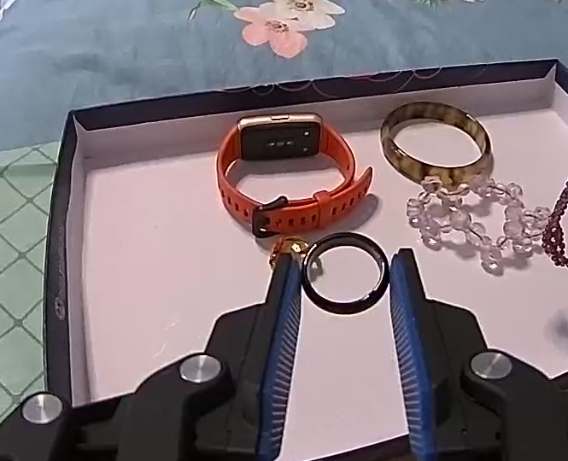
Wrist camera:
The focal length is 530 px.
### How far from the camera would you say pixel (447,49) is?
19.2 inches

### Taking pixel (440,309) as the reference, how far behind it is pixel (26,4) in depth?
15.5 inches

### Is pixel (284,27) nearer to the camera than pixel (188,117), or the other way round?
pixel (188,117)

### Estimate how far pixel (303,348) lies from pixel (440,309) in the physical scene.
4.3 inches

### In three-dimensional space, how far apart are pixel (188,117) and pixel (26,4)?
14.8 inches

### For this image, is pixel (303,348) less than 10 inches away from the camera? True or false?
true

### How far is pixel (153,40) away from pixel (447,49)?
11.4 inches

